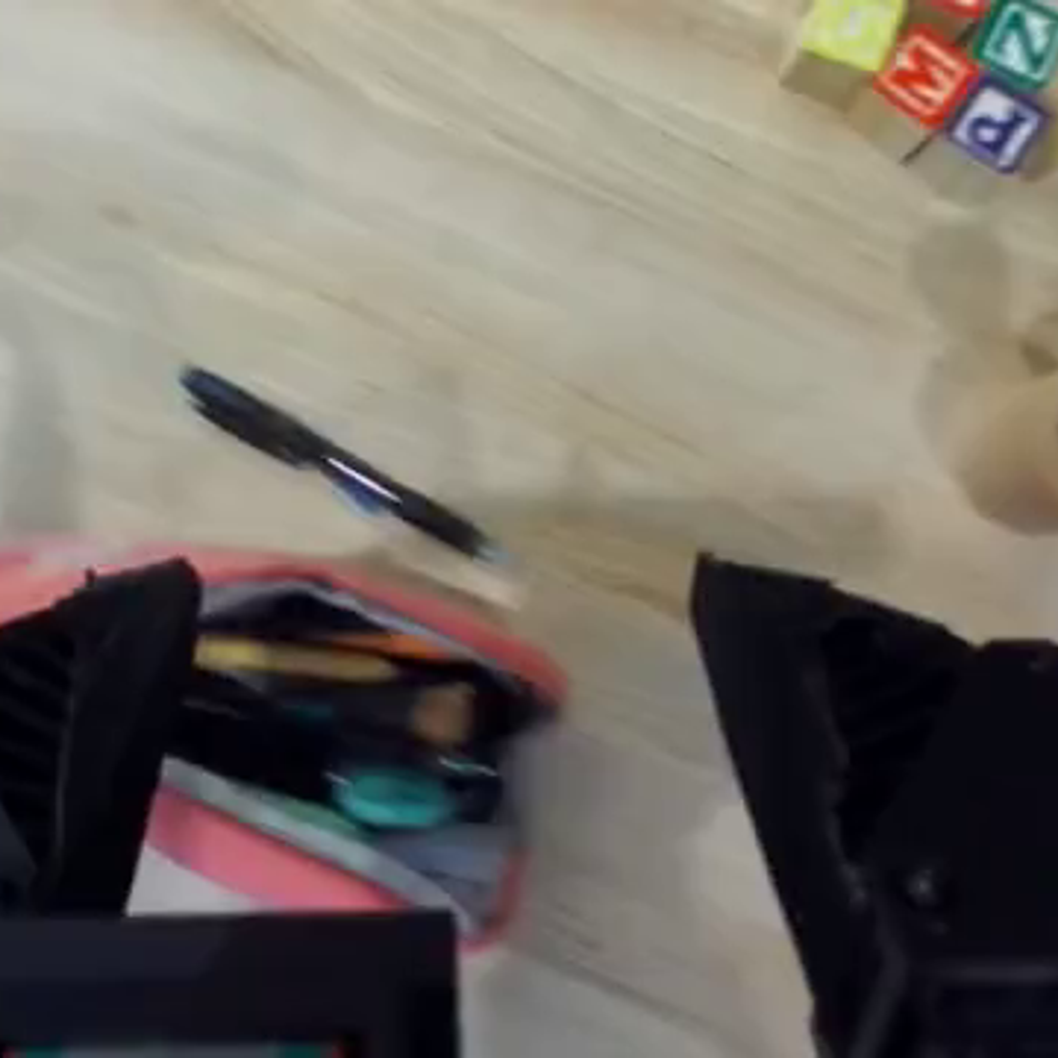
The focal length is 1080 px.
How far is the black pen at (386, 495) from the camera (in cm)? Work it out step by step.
Physical size: about 14.0 cm
Endpoints: (179, 379), (502, 560)
Apparent size = sqrt((502 - 179)^2 + (560 - 379)^2) = 370 px
Depth = focal length * physical size / apparent size = 1080 * 14.0 / 370 = 40.9 cm
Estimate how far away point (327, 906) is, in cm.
31.8
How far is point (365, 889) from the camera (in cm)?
32.1
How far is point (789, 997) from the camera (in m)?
0.398
